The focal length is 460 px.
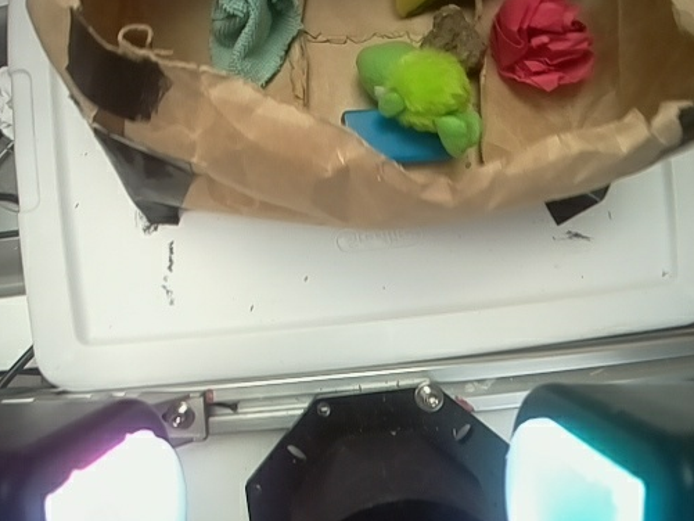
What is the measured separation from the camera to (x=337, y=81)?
0.272 meters

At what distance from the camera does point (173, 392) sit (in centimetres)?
26.2

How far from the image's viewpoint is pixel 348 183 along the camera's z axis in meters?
0.148

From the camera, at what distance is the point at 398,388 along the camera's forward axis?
0.265m

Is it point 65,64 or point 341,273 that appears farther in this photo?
point 341,273

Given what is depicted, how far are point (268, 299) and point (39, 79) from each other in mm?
198

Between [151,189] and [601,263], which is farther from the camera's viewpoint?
[601,263]

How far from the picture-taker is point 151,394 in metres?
0.259

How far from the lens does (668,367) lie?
27.8cm

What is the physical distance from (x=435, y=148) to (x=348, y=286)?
0.305ft

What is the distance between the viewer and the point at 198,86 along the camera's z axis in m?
0.137

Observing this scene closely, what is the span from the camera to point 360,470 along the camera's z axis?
222 mm

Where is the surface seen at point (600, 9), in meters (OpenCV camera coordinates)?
(0.143, -0.141, 0.250)

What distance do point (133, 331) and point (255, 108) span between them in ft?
0.615

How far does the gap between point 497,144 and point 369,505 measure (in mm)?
201

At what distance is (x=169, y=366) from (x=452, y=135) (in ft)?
0.674

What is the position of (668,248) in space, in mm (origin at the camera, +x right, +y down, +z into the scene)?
(203, -8, 285)

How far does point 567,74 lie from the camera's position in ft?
0.805

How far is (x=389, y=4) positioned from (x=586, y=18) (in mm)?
113

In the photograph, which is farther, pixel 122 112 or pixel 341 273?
pixel 341 273

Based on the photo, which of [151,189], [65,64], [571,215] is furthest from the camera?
[571,215]

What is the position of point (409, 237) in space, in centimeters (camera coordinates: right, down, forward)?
(3.7, -1.4, 27.7)

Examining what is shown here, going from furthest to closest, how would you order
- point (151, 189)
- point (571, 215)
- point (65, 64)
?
point (571, 215)
point (151, 189)
point (65, 64)
